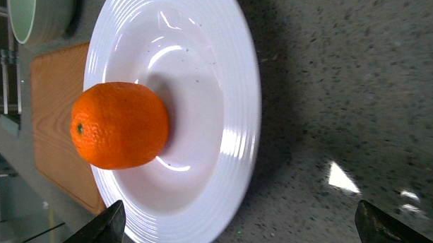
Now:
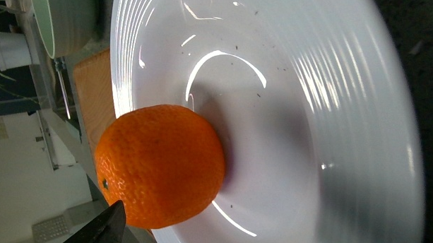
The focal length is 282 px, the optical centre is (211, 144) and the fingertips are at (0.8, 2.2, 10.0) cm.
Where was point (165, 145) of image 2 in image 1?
[131, 103]
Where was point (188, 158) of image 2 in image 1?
[145, 115]
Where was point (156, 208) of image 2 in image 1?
[118, 145]
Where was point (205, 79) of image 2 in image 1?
[162, 70]
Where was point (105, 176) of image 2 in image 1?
[82, 121]
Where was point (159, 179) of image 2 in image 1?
[124, 124]
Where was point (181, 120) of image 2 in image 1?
[143, 91]
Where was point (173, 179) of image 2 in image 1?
[133, 126]
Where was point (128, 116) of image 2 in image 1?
[105, 82]
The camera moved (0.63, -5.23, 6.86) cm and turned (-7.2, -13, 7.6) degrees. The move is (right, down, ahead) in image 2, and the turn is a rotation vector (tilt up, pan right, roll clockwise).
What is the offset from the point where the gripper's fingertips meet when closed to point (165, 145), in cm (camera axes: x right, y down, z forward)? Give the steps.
Same point in image 1: (131, 103)
Lens distortion: small
Corrected for the turn = (131, 103) rotated by (7.2, 13, -7.6) degrees = (189, 75)
Shift in y = 75 - 145 = -70 px
Pixels from centre = 75 - 144 = -69 px
Depth = (focal length × move down - pixels from centre × move ahead) / shift = (282 × (-5.23) - (-69) × 6.86) / (-70) = (-1474.86 - (-473.34)) / (-70) = -1001.52 / (-70) = 14.3 cm
Right of the camera = (x - centre x) × depth / focal length = (165 - 211) × 14.3 / 282 = -2.3 cm
Down from the camera = (y - centre y) × depth / focal length = (145 - 144) × 14.3 / 282 = 0.1 cm
From the fingertips = (right, down, depth) - fingertips = (-2.3, 0.1, 14.3) - (0.8, 2.2, 10.0) = (-3.1, -2.1, 4.3) cm
Between the fingers? no
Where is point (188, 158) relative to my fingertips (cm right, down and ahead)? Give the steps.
Same point in image 1: (145, 115)
Lens distortion: small
Corrected for the turn = (145, 115) rotated by (7.2, 13, -7.6) degrees = (204, 85)
Shift in y = 85 - 158 = -73 px
Pixels from centre = 85 - 144 = -59 px
Depth = (focal length × move down - pixels from centre × move ahead) / shift = (282 × (-5.23) - (-59) × 6.86) / (-73) = (-1474.86 - (-404.74)) / (-73) = -1070.12 / (-73) = 14.7 cm
Right of the camera = (x - centre x) × depth / focal length = (188 - 211) × 14.7 / 282 = -1.2 cm
Down from the camera = (y - centre y) × depth / focal length = (158 - 144) × 14.7 / 282 = 0.7 cm
From the fingertips = (right, down, depth) - fingertips = (-1.2, 0.7, 14.7) - (0.8, 2.2, 10.0) = (-2.0, -1.5, 4.7) cm
Between the fingers? no
